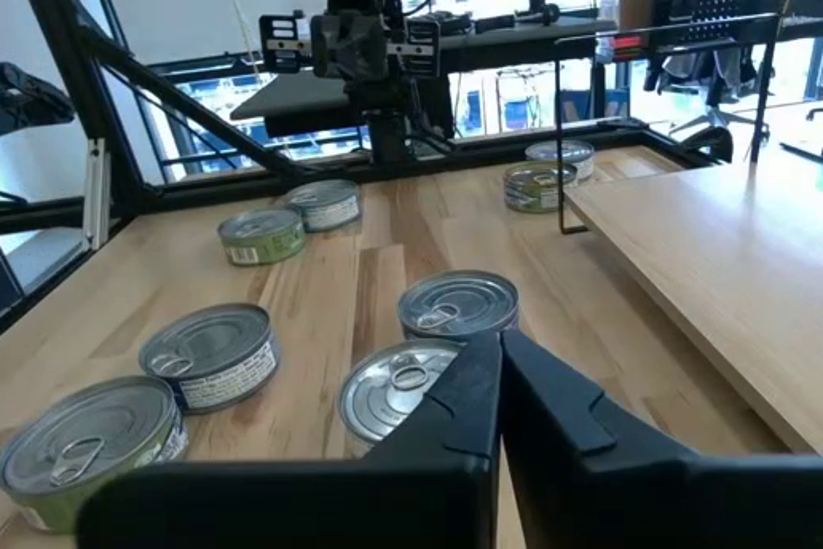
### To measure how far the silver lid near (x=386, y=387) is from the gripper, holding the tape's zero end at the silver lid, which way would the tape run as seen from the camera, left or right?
Right

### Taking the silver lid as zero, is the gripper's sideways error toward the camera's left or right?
Right

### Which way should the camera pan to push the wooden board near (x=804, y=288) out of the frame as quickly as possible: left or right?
Left

